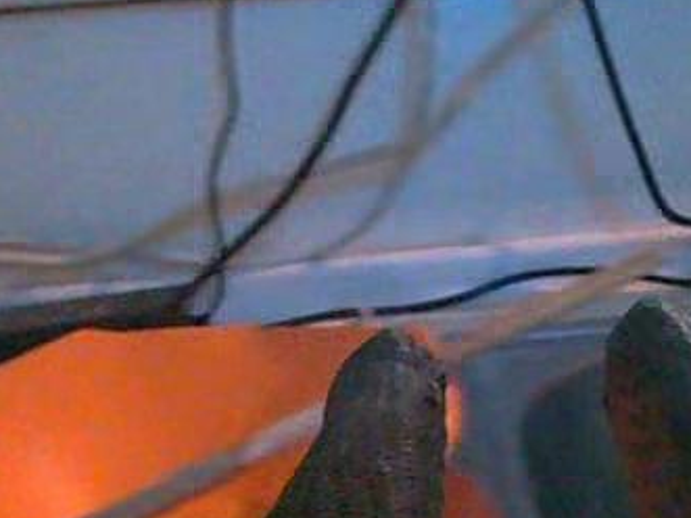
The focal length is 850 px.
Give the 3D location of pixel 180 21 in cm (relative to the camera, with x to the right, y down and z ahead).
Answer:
(-8.9, -13.0, 49.5)

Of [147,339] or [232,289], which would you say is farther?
[232,289]

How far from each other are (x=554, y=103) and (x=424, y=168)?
0.087 m

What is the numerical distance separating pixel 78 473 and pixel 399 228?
0.876 feet

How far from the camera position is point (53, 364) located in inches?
13.65

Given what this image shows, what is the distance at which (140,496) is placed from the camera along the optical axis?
0.290 m

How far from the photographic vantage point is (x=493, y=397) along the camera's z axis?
40.3 cm

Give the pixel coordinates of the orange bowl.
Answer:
[42,496]

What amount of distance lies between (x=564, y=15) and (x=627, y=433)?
43.9cm

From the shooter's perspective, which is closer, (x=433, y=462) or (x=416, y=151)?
(x=433, y=462)

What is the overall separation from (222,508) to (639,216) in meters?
0.337

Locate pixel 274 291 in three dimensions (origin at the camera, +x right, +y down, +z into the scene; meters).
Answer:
(-0.042, 0.021, 0.533)

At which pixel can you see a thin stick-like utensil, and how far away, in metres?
[197, 477], 0.288 metres

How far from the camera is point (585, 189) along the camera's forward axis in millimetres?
518

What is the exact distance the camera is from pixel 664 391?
7.9 cm

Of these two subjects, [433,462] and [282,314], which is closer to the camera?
[433,462]

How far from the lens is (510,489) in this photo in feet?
1.039

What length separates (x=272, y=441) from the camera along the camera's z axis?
0.937 ft

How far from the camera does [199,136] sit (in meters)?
0.508
